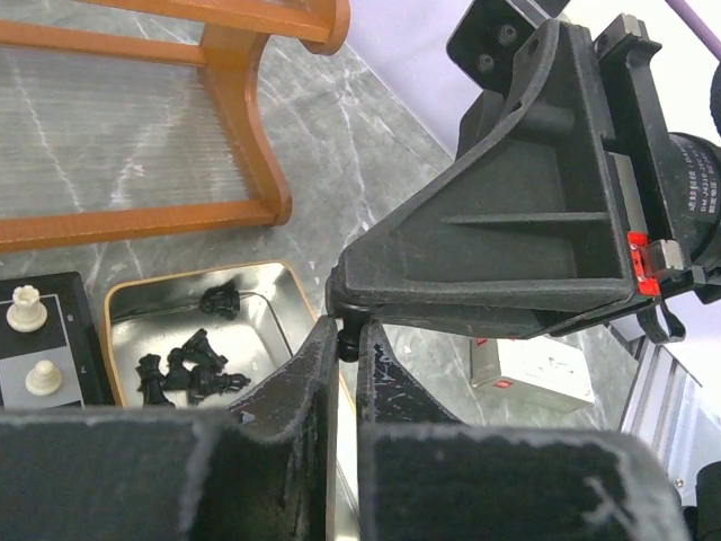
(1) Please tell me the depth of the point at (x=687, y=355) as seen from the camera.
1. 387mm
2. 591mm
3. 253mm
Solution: 2
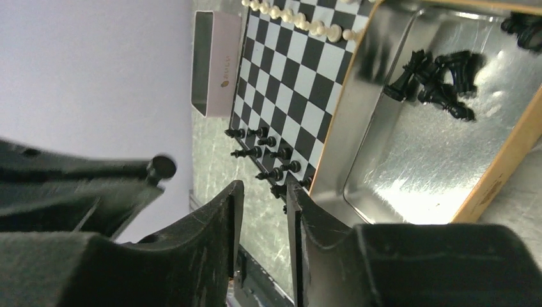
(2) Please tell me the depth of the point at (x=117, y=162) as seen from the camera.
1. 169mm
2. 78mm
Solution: 1
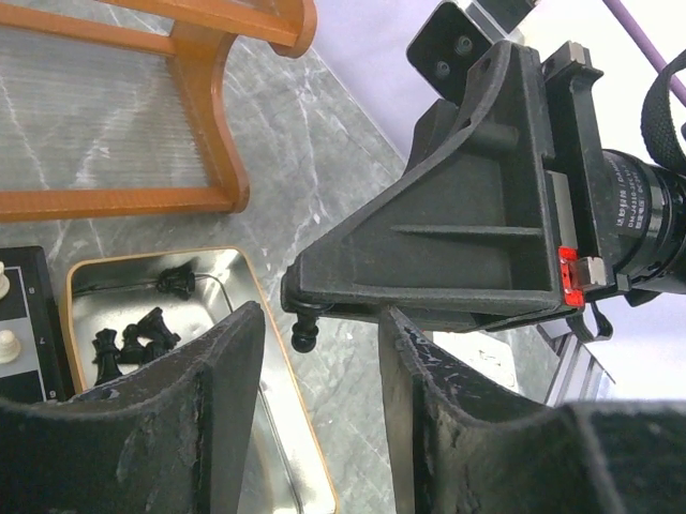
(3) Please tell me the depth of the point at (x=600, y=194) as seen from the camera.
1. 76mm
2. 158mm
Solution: 2
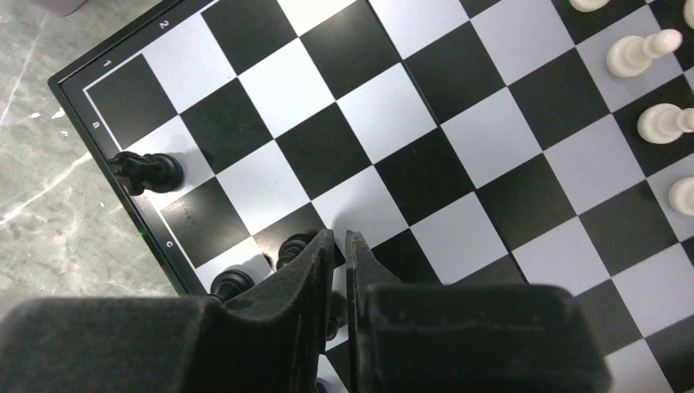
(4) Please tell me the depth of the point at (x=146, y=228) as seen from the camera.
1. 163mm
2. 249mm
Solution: 1
